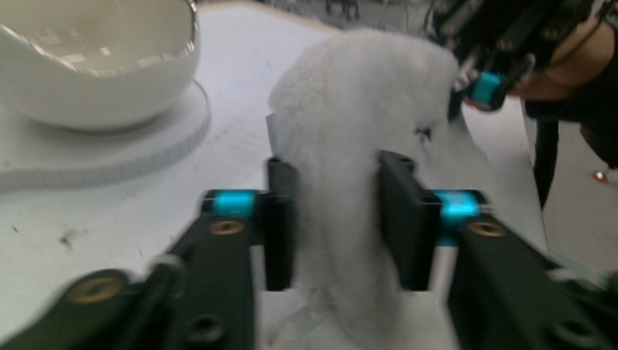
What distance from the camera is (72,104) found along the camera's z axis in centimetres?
17.4

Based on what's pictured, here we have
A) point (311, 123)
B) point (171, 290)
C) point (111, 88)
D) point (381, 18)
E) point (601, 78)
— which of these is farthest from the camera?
point (381, 18)

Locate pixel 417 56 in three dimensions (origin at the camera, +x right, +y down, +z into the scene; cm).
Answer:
(4.3, -4.7, 12.6)

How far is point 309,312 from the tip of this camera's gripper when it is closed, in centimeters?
8.0

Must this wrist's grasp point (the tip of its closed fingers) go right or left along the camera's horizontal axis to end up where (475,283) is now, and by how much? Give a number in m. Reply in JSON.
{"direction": "right", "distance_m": 0.024}

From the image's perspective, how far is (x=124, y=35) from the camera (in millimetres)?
246

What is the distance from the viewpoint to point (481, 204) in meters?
0.08

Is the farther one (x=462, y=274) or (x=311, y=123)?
(x=311, y=123)

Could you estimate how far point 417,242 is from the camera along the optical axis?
0.08 metres

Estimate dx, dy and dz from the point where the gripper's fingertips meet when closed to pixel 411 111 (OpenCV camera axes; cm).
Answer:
(3.2, -3.3, 1.5)

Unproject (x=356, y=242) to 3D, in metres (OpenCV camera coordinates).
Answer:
(0.016, 0.022, 0.105)

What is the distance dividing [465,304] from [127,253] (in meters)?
0.16

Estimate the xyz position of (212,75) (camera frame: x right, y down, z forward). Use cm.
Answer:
(-10.6, -10.9, 34.3)

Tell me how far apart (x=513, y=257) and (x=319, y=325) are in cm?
11.7

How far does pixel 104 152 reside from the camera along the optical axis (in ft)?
0.66

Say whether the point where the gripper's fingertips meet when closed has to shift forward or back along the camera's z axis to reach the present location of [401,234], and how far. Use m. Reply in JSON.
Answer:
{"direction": "back", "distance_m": 0.025}

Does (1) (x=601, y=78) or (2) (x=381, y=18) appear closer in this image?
(1) (x=601, y=78)

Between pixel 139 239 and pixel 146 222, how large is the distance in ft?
0.04

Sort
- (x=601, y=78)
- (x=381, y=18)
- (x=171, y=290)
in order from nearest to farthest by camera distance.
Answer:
(x=171, y=290), (x=601, y=78), (x=381, y=18)

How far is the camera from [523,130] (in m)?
0.40

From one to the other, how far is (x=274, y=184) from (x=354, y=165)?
0.096 feet

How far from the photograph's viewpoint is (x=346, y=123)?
0.346 ft

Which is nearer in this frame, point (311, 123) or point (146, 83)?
point (311, 123)

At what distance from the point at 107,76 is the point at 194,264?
15.4 centimetres

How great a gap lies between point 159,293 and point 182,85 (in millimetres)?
186

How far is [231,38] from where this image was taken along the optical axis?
0.44m

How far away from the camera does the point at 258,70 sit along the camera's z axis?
0.38 metres
